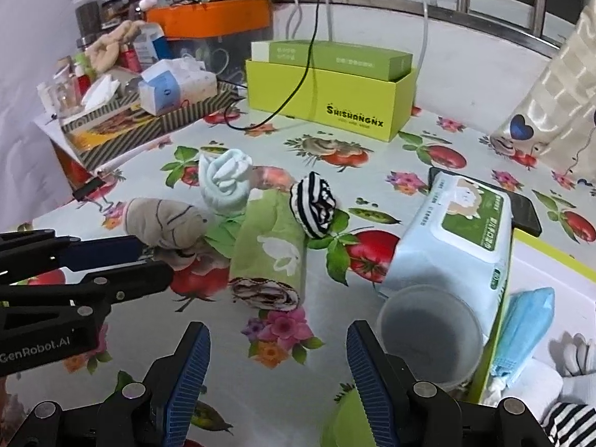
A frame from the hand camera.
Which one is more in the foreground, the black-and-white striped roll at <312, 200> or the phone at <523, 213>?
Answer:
the black-and-white striped roll
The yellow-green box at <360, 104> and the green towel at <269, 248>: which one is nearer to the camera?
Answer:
the green towel
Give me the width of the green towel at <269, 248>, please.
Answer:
5.8 cm
